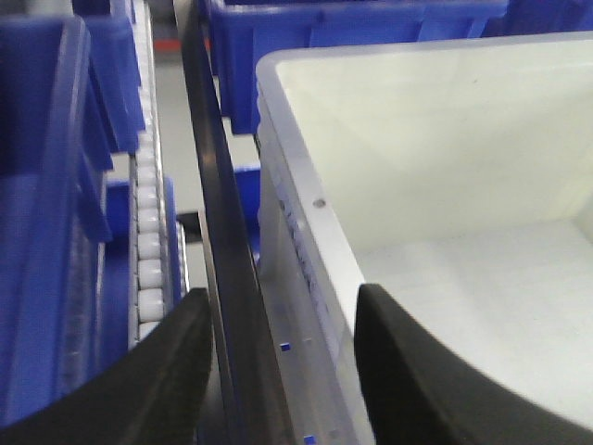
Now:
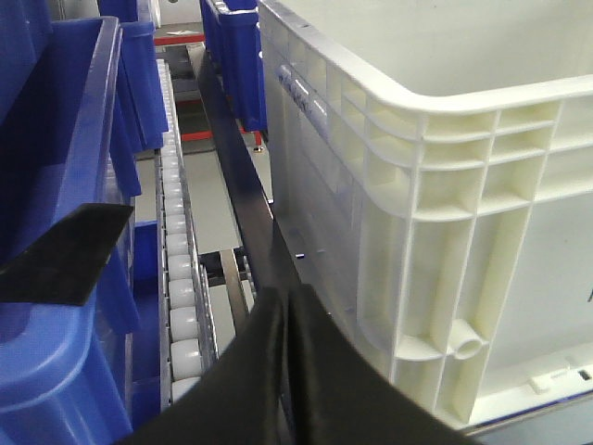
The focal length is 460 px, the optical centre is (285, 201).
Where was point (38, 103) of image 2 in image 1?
out of view
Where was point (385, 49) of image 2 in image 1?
[404, 120]
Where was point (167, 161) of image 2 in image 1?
[142, 174]
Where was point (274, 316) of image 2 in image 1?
on the gripper
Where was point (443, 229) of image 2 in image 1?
out of view
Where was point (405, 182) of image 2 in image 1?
out of view
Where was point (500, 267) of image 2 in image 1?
out of view
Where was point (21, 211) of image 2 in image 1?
out of view
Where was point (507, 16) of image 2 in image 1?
[551, 88]
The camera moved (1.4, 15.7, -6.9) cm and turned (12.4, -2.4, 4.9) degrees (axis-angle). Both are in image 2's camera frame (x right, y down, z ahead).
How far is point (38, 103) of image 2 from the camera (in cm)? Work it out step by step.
Same point in image 1: out of view, so can't triangulate
Depth by eye ~ 54.8 cm
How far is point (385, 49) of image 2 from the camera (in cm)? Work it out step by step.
Same point in image 1: (404, 120)
Lens distortion: small
With the camera's turn undone = (404, 120) rotated by (-12.4, 2.4, -4.9) degrees = (420, 209)
Parallax in y = 209 - 49 = 160 px
Pixels from centre = 209 - 201 = 8 px
Depth = (focal length * move down - pixels from centre * move ahead) / parallax = (460 * 15.7 - 8 * (-6.9)) / 160 = (7222 - (-55.2)) / 160 = 7277.2 / 160 = 45.5 cm
